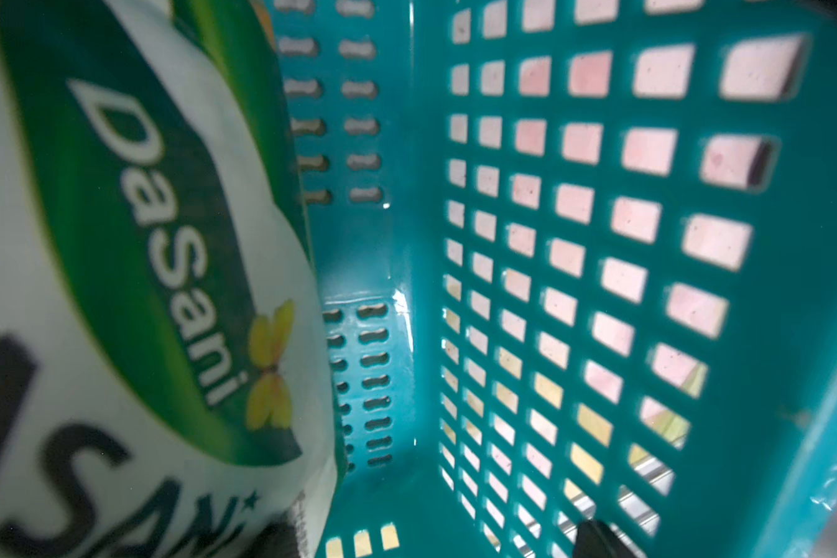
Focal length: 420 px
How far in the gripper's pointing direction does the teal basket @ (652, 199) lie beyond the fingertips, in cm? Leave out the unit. 3.0
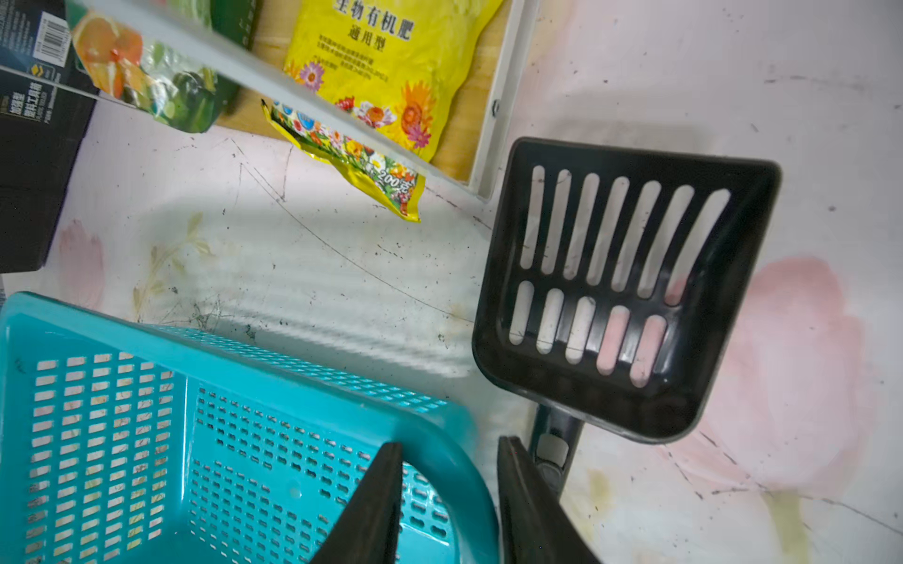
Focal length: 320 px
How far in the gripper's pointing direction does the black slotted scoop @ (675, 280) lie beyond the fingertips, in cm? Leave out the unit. 7.0
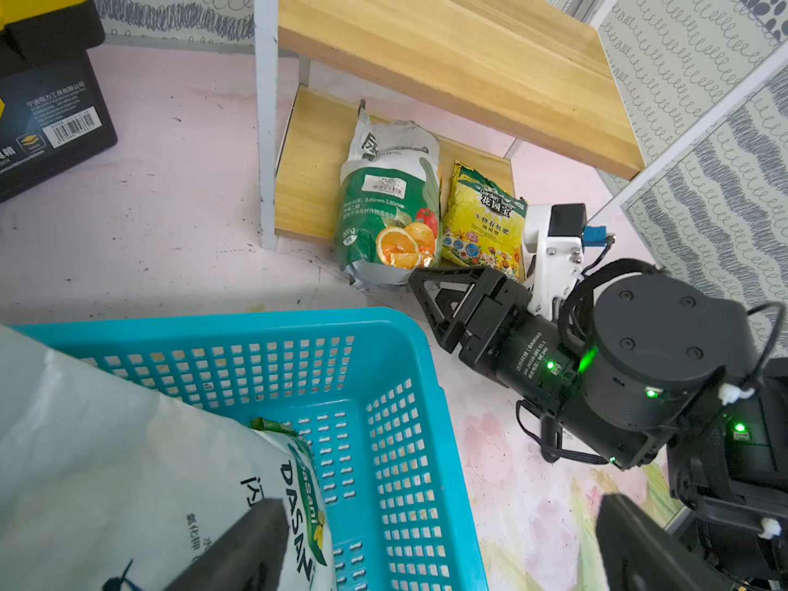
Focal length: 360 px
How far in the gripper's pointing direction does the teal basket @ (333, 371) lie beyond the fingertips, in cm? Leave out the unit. 18.2
